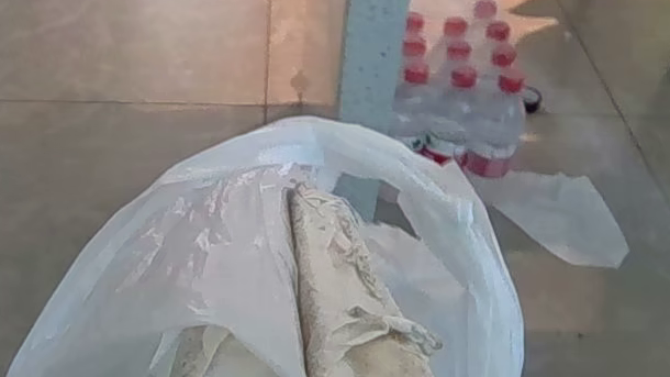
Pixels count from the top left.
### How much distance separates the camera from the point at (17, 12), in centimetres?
143.7

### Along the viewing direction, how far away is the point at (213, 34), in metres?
1.417

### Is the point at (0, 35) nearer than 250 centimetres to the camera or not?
yes

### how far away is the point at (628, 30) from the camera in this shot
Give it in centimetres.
154.9

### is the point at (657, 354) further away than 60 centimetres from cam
yes

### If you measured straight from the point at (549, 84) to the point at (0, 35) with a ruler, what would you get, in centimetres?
105.0

